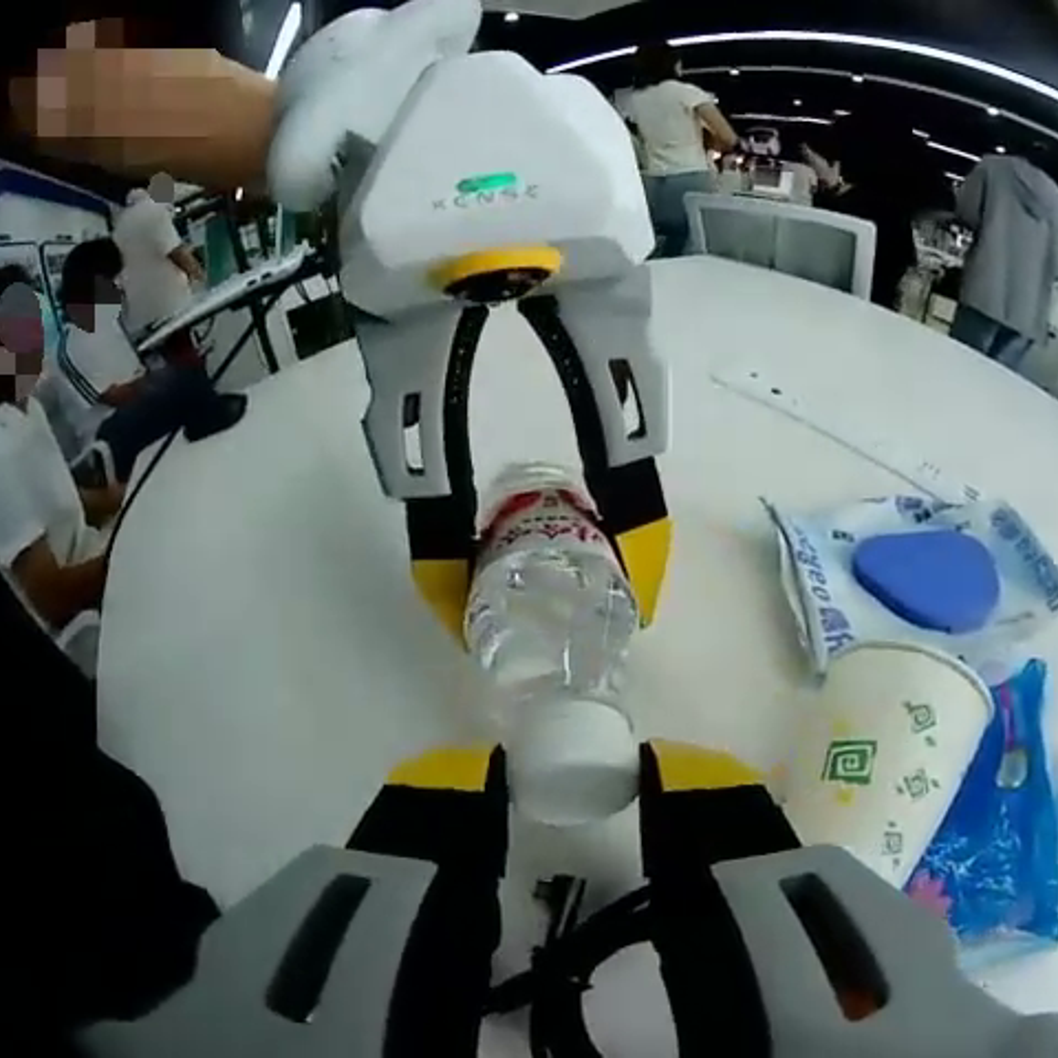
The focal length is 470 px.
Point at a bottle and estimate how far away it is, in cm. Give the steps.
Position in the image: (552, 611)
Edges: (468, 644), (627, 644)
Size in pixels = 627 - 468 = 159 px
Real size ≈ 4.5 cm
Distance = focal length · real size / size in pixels = 470 · 4.5 / 159 = 13.3 cm
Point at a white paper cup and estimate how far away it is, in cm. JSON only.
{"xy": [889, 737], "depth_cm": 10.8}
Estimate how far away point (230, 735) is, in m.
0.181
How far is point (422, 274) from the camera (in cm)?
7.5
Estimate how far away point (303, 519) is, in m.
0.300
